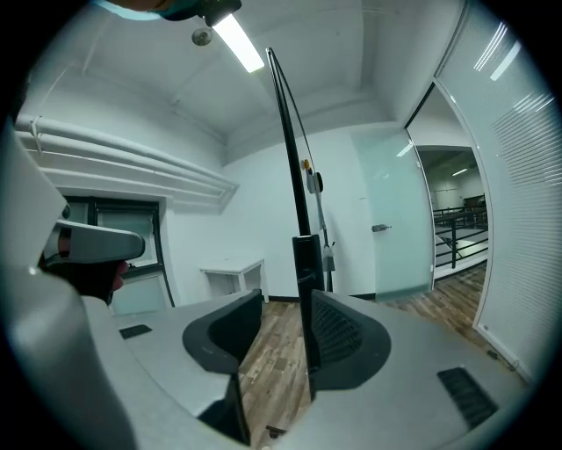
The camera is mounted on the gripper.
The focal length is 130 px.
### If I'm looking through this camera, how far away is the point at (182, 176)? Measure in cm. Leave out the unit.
143.7

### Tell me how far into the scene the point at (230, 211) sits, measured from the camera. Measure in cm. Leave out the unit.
226.1

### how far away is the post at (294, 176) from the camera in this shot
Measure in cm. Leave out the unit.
19.8

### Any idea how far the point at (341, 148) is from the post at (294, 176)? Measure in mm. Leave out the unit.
1894

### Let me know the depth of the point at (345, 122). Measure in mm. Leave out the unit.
1598

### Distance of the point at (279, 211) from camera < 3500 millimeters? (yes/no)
Yes

